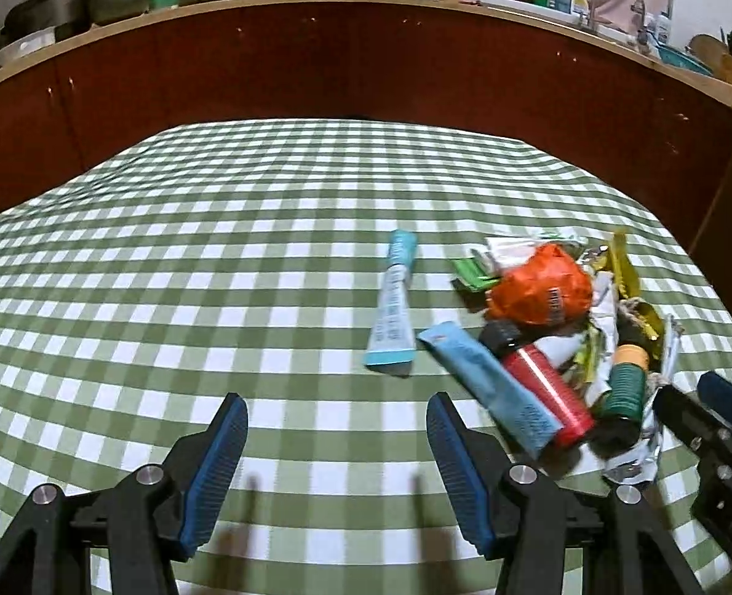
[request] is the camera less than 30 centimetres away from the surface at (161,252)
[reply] Yes.
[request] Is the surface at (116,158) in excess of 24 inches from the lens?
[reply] No.
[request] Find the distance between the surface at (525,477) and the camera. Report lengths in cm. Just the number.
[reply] 7.5
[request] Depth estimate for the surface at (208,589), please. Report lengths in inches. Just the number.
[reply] 4.0
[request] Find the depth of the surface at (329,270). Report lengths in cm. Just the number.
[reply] 22.9
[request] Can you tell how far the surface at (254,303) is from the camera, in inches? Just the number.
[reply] 8.1
